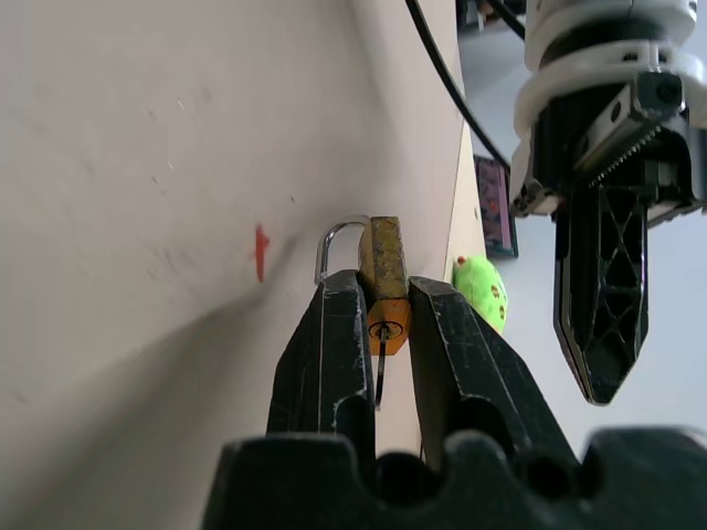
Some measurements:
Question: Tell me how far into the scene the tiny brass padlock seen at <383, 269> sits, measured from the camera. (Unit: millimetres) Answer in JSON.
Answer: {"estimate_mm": 102}

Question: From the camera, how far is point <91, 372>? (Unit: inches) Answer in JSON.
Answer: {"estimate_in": 3.1}

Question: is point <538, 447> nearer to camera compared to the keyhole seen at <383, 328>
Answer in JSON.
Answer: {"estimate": true}

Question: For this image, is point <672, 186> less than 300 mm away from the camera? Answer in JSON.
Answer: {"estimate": true}

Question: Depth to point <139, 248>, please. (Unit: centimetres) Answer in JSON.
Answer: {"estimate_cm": 8.7}

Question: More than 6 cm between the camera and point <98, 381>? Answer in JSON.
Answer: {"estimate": true}

